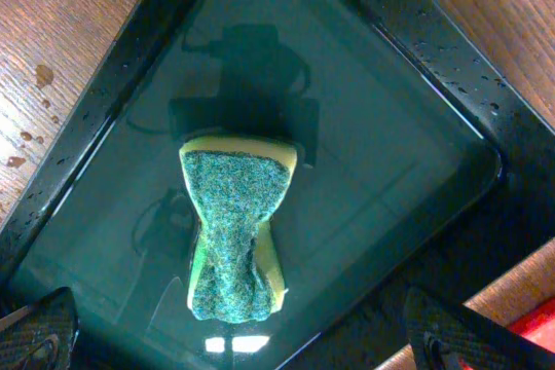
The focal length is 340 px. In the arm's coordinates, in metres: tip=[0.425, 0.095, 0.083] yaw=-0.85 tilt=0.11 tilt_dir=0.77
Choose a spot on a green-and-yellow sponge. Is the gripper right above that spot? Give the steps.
Green-and-yellow sponge: pixel (237, 231)
Where the gripper would land: (243, 212)
Error right in the picture ~ -0.003 m
Error up in the picture ~ -0.011 m
Picture right, in the arm's axes = (cos(yaw), sin(yaw)) = (cos(-0.85), sin(-0.85)) = (0.660, -0.751)
Picture up, in the arm's axes = (-sin(yaw), cos(yaw)) = (0.751, 0.660)
Move = error right * picture right + error up * picture up = -0.003 * (0.660, -0.751) + (-0.011) * (0.751, 0.660) = (-0.010, -0.005) m
New position = tip + move = (0.425, 0.095) + (-0.010, -0.005) = (0.415, 0.090) m
Length of the move = sqrt((-0.010)**2 + (-0.005)**2) = 0.011 m
Lined up (within 0.02 m)? 0.011 < 0.02, so yes
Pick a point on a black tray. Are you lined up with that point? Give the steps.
Black tray: pixel (408, 134)
Where the gripper would land: (243, 212)
Error right in the picture ~ 0.083 m
Error up in the picture ~ 0.032 m
Picture right, in the arm's axes = (cos(yaw), sin(yaw)) = (cos(-0.85), sin(-0.85)) = (0.660, -0.751)
Picture up, in the arm's axes = (-sin(yaw), cos(yaw)) = (0.751, 0.660)
Move = error right * picture right + error up * picture up = 0.083 * (0.660, -0.751) + 0.032 * (0.751, 0.660) = (0.079, -0.041) m
New position = tip + move = (0.425, 0.095) + (0.079, -0.041) = (0.504, 0.054) m
Length of the move = sqrt(0.079**2 + (-0.041)**2) = 0.089 m
Lined up (within 0.02 m)? 0.089 >= 0.02, so no
